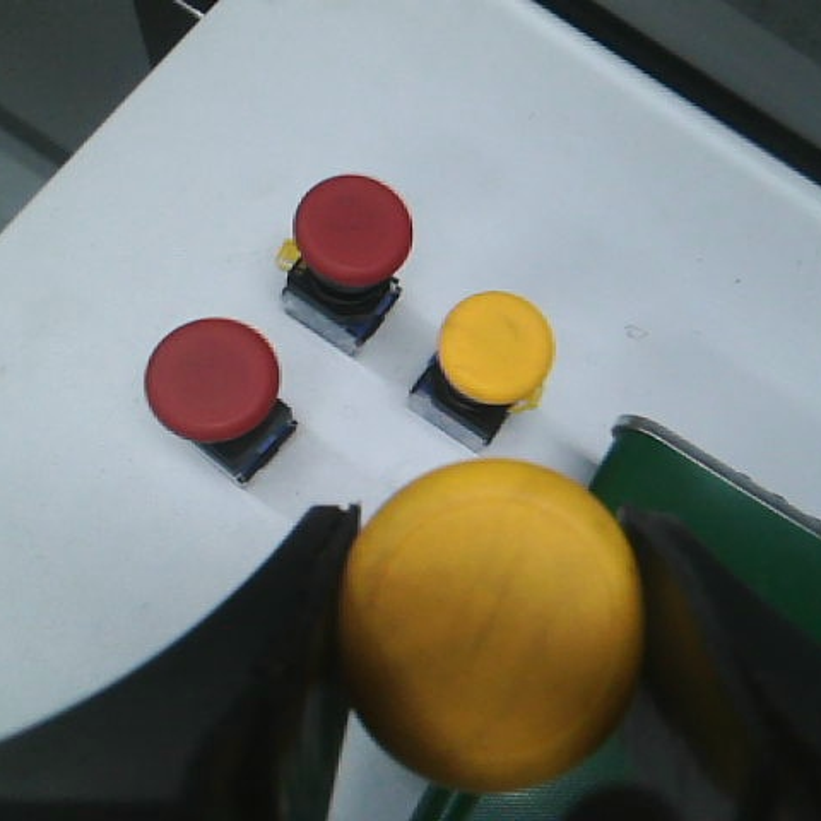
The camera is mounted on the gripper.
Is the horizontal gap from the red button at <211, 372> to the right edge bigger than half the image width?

yes

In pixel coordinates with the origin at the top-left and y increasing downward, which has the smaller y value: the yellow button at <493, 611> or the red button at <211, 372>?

the red button

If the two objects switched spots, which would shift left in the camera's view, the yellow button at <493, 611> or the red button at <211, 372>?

the yellow button

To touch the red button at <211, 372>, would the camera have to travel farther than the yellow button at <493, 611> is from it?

yes

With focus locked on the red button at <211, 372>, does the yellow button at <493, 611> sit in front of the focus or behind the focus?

in front of the focus

